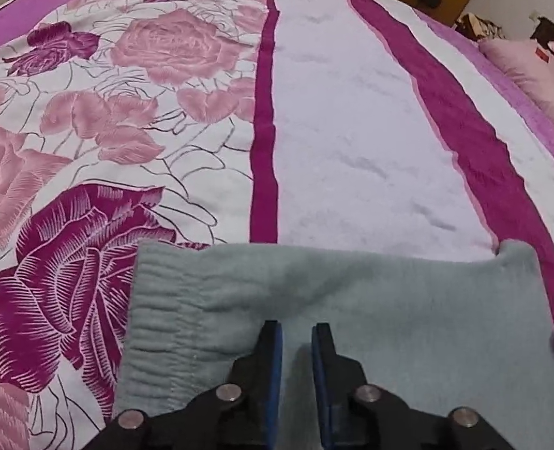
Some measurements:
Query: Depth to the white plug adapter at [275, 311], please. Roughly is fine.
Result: I can't tell, because I don't see any white plug adapter.
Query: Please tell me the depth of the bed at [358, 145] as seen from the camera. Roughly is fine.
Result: The depth of the bed at [358, 145] is 25 centimetres.
